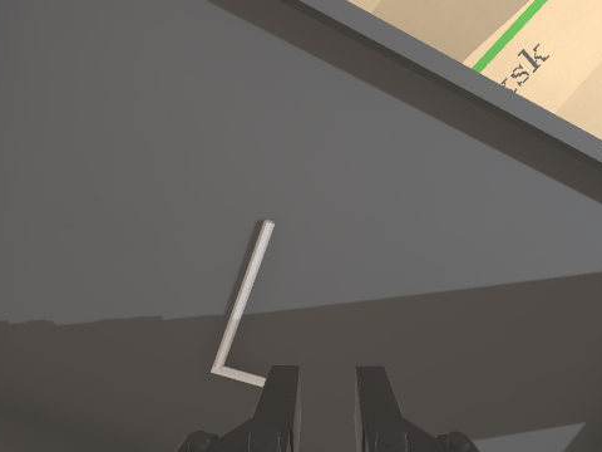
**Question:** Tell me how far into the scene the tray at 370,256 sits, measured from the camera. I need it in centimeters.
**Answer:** Maybe 16.4 centimetres.

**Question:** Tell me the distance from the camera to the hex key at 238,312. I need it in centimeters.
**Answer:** About 16.8 centimetres.

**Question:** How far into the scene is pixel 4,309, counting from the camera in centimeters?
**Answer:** Pixel 4,309 sits about 17.3 centimetres away.

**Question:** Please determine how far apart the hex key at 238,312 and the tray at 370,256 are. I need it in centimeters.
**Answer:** I'd say 5.7 centimetres.

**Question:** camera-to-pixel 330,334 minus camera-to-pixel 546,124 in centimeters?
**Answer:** Pixel 330,334 is farther by 4.4 centimetres.

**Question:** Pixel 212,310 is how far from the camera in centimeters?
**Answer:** Its depth is about 17.2 centimetres.

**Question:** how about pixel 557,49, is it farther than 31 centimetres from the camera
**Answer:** no

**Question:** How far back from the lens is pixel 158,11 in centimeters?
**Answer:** Pixel 158,11 sits about 13.9 centimetres away.

